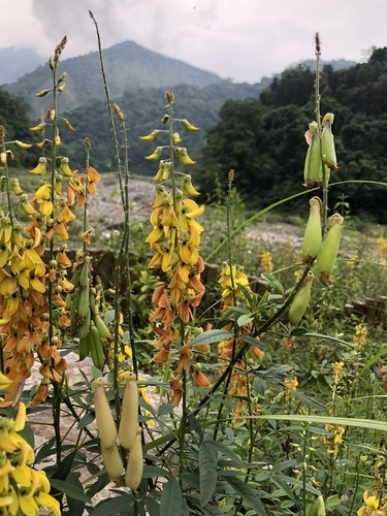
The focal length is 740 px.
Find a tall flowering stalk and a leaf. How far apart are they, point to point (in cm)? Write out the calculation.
Tall flowering stalk: pixel (175, 247), depth ≈ 53.2 cm
Leaf: pixel (206, 472), depth ≈ 48.5 cm
Gap across the image ≈ 14.9 cm
Depth gap = 53.2 − 48.5 = 4.7 cm
Straight-line distance = √(gap across the image² + depth gap²) = √(14.9² + 4.7²) = 15.6 cm
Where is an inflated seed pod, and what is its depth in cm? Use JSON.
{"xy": [129, 414], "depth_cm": 39.3}
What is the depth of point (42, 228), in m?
0.581
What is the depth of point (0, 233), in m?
0.529
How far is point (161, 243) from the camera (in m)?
0.541
